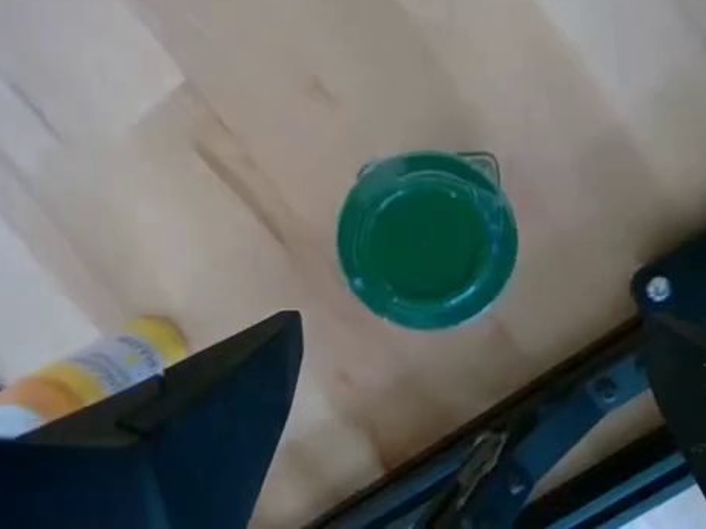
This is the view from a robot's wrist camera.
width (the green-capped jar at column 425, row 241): 46mm
